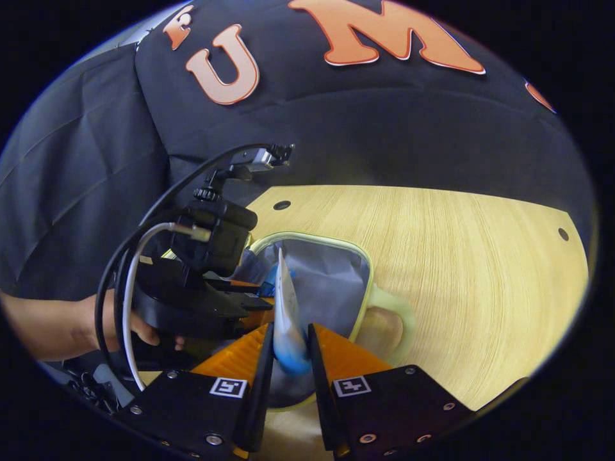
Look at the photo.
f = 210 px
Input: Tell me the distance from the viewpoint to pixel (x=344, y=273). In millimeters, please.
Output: Roughly 307 mm from the viewpoint.
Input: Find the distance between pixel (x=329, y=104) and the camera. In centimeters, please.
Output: The camera is 38.7 cm from pixel (x=329, y=104).
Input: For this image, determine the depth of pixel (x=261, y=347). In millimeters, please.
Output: It's 102 mm away.
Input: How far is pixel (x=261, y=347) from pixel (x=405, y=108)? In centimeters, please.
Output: Around 49.0 cm, point to point.
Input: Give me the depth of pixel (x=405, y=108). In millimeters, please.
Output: Pixel (x=405, y=108) sits about 323 mm away.
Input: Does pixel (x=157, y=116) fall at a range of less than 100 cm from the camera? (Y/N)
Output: Y
